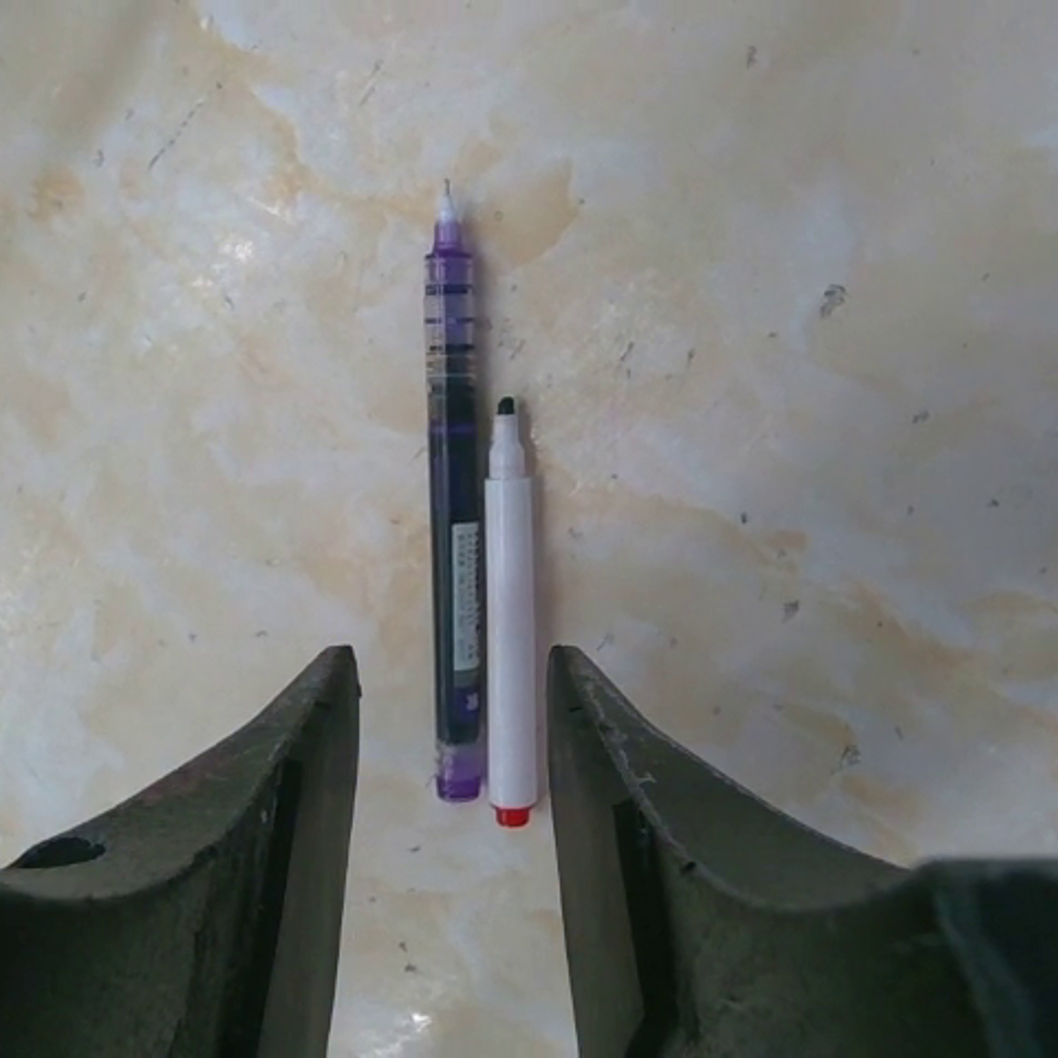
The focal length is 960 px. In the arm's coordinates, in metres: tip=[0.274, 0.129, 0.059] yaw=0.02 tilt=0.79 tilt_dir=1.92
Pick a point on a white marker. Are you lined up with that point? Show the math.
White marker: pixel (514, 781)
Where the gripper would land, going straight down: (521, 615)
Offset right in the picture ≈ -0.002 m
Offset up in the picture ≈ -0.035 m
Picture right, in the arm's axes = (cos(yaw), sin(yaw)) = (cos(0.02), sin(0.02)) = (1.000, 0.020)
Picture up, in the arm's axes = (-sin(yaw), cos(yaw)) = (-0.020, 1.000)
Move = offset right · picture right + offset up · picture up = -0.002 · (1.000, 0.020) + (-0.035) · (-0.020, 1.000) = (-0.001, -0.035) m
Goal = tip + move = (0.274, 0.129) + (-0.001, -0.035) = (0.273, 0.094) m
Length of the move = √((-0.001)² + (-0.035)²) = 0.035 m
Lined up (within 0.02 m)? 0.035 ≥ 0.02, so no
